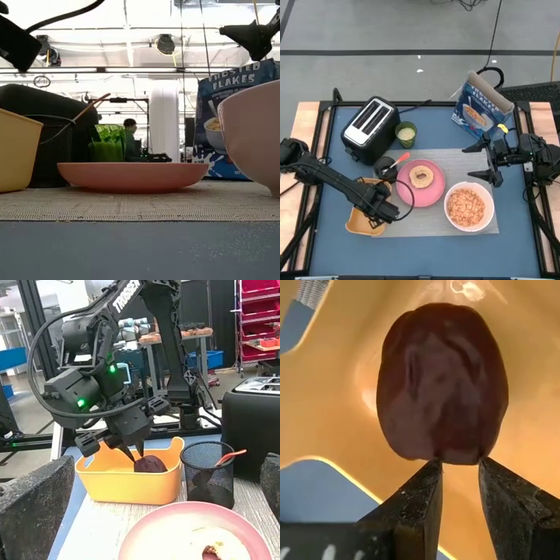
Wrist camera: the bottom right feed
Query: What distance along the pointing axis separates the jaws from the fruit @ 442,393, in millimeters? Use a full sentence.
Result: Depth-wise, along the approach, the fruit @ 442,393 lies in front of the fingers by 6 mm.
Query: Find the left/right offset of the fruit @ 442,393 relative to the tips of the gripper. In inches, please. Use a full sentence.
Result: The TCP must translate sideways to align with the fruit @ 442,393, by 0.4 in to the left.
